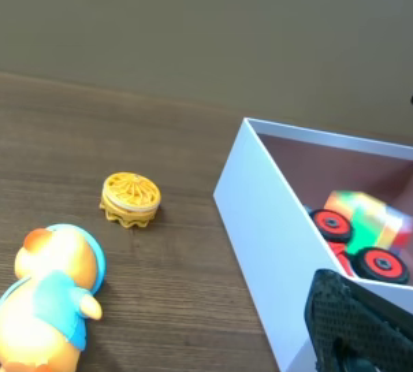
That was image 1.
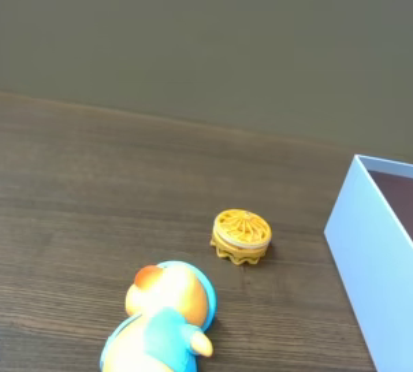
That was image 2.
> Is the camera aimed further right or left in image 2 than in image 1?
Left.
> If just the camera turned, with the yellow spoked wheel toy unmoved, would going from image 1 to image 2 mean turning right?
No.
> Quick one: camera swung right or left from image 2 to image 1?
Right.
